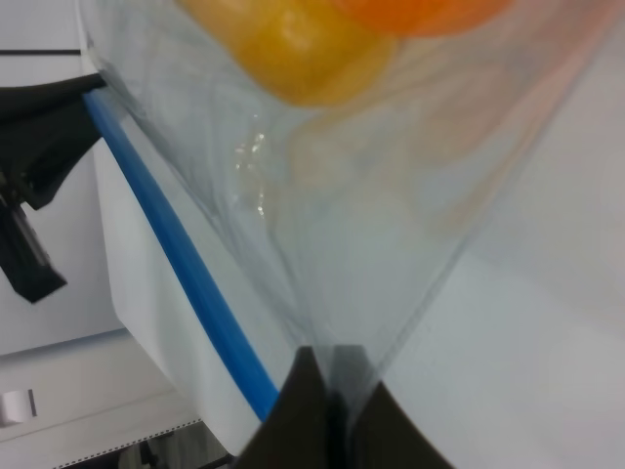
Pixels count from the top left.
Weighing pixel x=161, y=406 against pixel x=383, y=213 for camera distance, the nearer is pixel x=383, y=213.
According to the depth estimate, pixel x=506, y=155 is 21.5 centimeters from the camera.
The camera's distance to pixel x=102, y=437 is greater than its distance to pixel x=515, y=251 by 96.4 centimeters.
